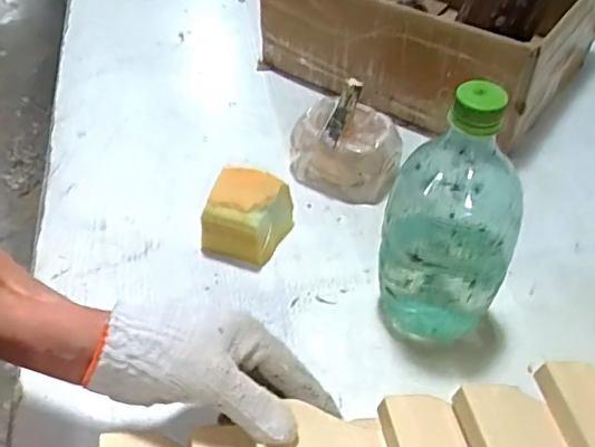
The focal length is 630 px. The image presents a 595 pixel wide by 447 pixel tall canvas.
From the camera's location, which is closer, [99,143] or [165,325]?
[165,325]

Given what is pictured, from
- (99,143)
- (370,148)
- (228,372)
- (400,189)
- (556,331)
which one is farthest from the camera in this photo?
(99,143)

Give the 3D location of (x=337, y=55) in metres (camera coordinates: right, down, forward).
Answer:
(0.045, -0.190, 0.710)

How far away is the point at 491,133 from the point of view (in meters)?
0.37

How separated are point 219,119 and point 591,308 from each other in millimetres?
420

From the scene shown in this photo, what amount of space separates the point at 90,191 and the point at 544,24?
459 mm

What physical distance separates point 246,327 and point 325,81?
0.40 metres

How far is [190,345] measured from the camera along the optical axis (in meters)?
0.35

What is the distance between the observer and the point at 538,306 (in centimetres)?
52.4

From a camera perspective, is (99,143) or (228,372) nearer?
(228,372)

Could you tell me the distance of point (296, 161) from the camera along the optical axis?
2.034 ft

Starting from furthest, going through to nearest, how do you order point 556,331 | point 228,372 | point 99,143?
point 99,143 → point 556,331 → point 228,372

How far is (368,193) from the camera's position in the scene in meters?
0.60

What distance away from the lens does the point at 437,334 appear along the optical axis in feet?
1.59

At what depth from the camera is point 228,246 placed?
0.53 metres

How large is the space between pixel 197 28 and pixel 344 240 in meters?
0.42

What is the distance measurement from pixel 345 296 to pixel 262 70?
0.35 meters

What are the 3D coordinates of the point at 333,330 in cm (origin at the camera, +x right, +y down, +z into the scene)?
(2.8, 8.3, 49.3)

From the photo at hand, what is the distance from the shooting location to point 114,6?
2.887 ft

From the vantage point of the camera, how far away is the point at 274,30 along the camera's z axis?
0.74 m

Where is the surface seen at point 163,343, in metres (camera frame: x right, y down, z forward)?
(-0.074, 0.066, 0.346)

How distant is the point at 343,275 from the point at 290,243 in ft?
0.21
